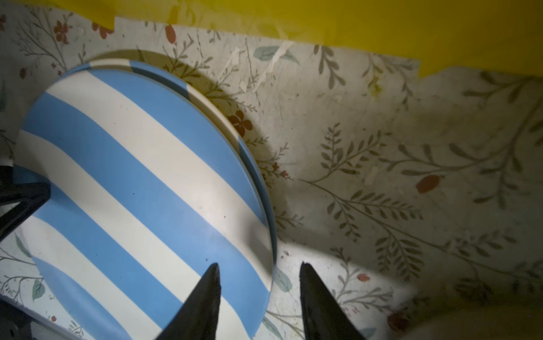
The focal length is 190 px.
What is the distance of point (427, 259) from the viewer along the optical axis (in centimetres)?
10.1

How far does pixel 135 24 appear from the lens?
0.372ft

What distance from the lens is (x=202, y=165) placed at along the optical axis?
0.358ft

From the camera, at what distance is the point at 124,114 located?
114 millimetres

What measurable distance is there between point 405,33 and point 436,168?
0.197 ft

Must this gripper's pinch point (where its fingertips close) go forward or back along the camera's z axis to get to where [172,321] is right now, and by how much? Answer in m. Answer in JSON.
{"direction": "back", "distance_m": 0.036}

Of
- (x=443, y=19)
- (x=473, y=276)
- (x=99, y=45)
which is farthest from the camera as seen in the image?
(x=99, y=45)

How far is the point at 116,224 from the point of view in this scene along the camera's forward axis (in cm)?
13.4

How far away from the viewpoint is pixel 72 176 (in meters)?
0.135

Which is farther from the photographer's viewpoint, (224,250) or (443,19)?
(224,250)

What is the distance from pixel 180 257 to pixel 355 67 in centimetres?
14.6

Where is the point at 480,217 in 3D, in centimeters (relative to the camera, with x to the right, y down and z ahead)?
(10.6, 2.3, 9.2)

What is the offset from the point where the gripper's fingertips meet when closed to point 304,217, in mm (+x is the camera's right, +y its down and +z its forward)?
(26, -22, 19)

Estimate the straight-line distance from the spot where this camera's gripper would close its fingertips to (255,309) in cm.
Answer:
3.7

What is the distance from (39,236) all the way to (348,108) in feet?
0.803

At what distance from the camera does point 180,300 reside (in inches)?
5.29

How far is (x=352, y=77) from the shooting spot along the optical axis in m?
0.093

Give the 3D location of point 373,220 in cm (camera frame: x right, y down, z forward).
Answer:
(6.1, 2.8, 10.4)

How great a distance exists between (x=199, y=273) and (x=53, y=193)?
0.411ft

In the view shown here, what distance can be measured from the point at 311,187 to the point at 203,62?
91 millimetres

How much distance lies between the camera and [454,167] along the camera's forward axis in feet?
0.298

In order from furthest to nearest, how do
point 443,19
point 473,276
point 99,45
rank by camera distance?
point 99,45
point 473,276
point 443,19

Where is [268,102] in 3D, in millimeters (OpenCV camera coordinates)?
(4, -32, 105)

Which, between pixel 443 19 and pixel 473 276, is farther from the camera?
pixel 473 276

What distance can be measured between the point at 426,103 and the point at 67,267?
267 mm

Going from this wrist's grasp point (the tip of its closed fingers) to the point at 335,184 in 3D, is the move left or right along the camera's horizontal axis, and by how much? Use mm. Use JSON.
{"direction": "right", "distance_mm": 42}
